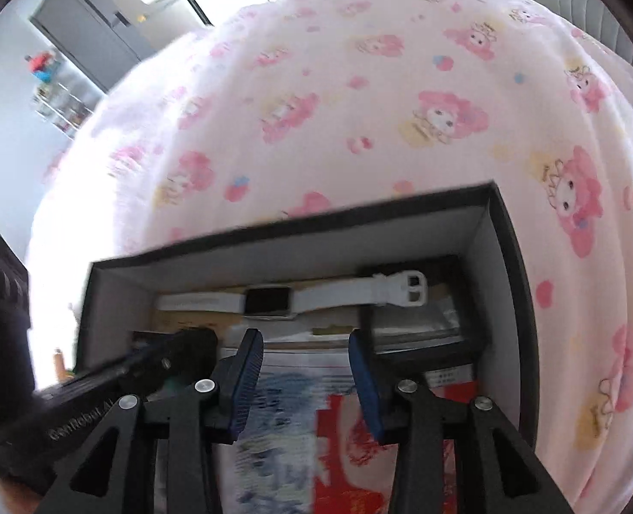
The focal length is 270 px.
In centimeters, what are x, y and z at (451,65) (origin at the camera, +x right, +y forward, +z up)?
(16.5, 22.9, 23.2)

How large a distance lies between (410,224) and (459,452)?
0.340ft

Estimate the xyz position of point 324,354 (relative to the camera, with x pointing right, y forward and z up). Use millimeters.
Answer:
(5, 160, -61)

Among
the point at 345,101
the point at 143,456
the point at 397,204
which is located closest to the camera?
the point at 143,456

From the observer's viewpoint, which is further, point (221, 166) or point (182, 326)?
point (221, 166)

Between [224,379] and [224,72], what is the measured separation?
0.51 meters

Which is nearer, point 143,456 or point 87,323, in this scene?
point 143,456

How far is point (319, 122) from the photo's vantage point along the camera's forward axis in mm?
266

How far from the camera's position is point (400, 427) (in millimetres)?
64

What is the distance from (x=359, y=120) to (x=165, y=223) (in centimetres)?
25.0

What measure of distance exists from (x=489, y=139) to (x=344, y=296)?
19.6cm

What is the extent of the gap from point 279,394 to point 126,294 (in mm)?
172

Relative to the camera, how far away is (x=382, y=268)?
6.47 inches

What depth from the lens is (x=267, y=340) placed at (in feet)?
0.58

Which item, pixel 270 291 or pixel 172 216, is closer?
pixel 270 291

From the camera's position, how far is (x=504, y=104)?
18.8 centimetres

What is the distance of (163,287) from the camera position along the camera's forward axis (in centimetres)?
21.1

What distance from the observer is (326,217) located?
0.13m

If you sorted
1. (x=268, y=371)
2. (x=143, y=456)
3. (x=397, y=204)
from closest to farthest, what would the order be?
1. (x=143, y=456)
2. (x=397, y=204)
3. (x=268, y=371)

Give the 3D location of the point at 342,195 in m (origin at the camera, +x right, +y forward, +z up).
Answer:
(0.022, 0.224, 0.053)

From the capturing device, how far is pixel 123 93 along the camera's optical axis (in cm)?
59.6

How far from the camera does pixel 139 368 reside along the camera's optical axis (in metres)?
0.12

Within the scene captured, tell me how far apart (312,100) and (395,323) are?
0.27 metres
